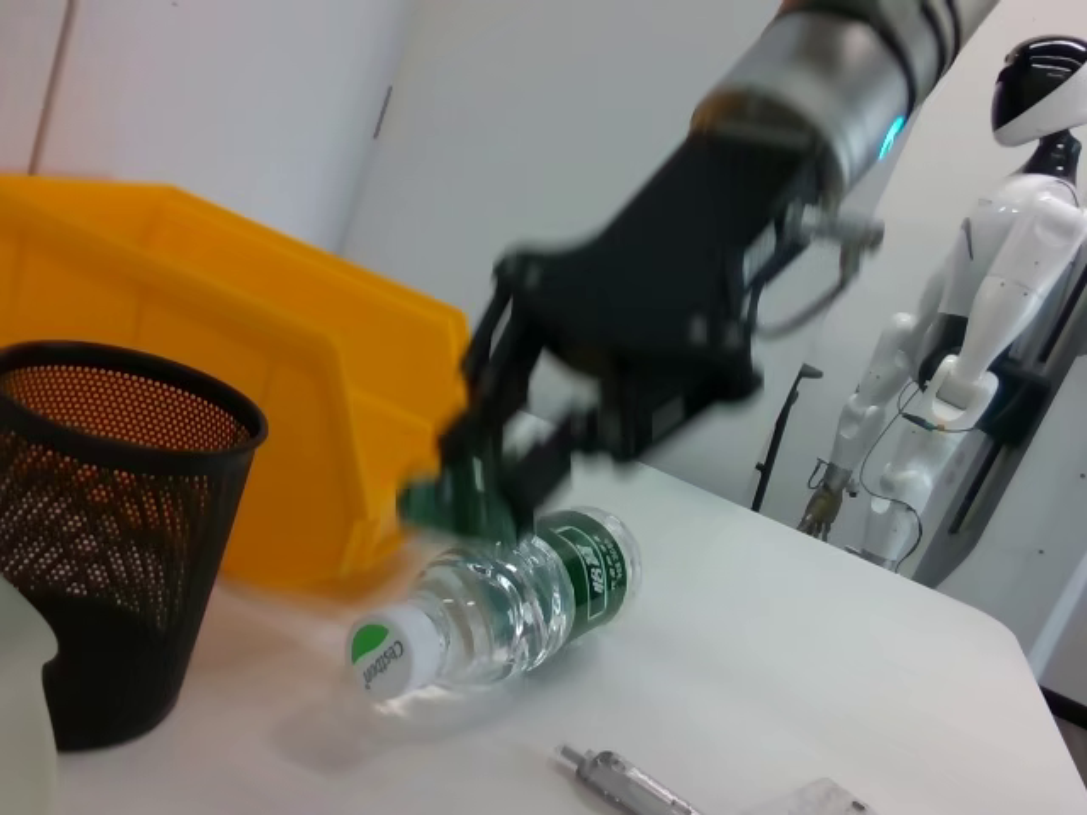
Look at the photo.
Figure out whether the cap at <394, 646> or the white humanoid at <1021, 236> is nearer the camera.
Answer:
cap
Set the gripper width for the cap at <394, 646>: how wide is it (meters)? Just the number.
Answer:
0.033
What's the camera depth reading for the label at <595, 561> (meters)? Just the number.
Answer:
0.455
